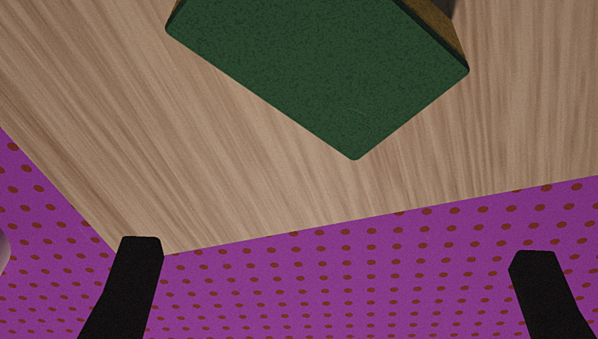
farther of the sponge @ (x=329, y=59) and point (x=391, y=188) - point (x=391, y=188)
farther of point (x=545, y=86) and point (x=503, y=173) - point (x=503, y=173)
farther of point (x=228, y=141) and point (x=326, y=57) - point (x=228, y=141)
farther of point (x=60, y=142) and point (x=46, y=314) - point (x=46, y=314)
